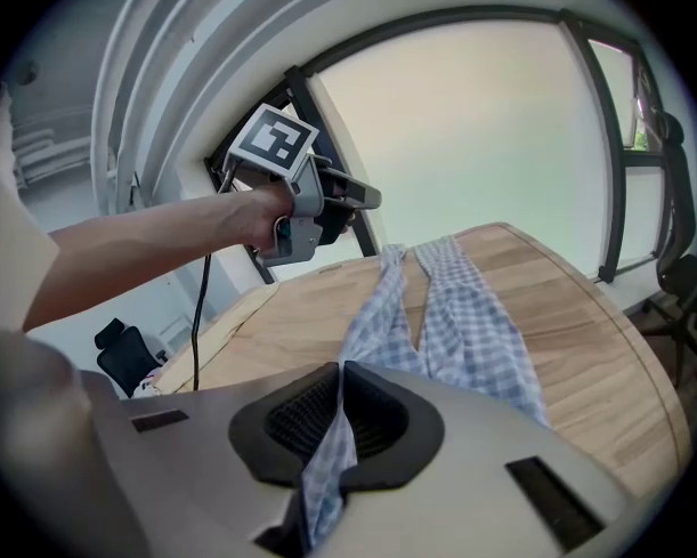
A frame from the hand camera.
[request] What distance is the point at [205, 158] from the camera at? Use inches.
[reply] approx. 36.6in
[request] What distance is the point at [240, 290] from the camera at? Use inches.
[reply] approx. 45.1in
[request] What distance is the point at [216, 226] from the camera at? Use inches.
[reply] approx. 5.4in
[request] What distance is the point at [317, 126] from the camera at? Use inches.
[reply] approx. 26.9in
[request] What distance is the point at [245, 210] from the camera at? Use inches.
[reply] approx. 5.9in
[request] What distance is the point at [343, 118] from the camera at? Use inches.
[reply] approx. 28.2in
